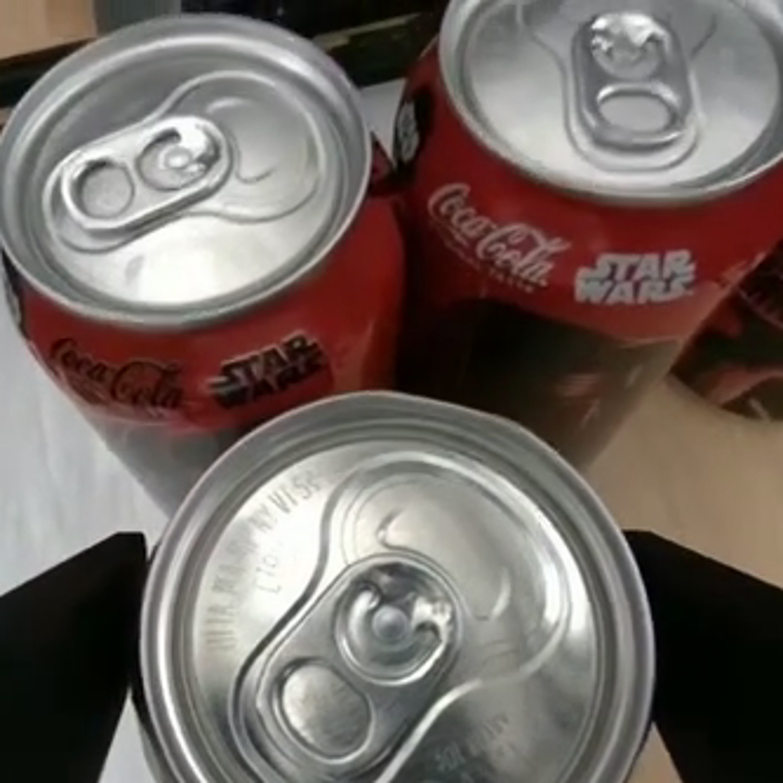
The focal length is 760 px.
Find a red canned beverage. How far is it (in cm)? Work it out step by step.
Position in the image: (203, 248)
Endpoints: (24, 336), (369, 140)
Apparent size = √((369 - 24)² + (336 - 140)²) = 397 px
True size ≈ 5.6 cm
Distance from the camera = focal length · true size / apparent size = 760 · 5.6 / 397 = 10.7 cm
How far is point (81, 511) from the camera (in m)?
0.38
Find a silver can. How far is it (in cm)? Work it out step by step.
Position in the image: (400, 647)
Endpoints: (144, 616), (650, 622)
Apparent size = √((650 - 144)² + (622 - 616)²) = 506 px
True size ≈ 5.4 cm
Distance from the camera = focal length · true size / apparent size = 760 · 5.4 / 506 = 8.1 cm
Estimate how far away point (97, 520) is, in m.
0.37
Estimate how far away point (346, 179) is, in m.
0.10
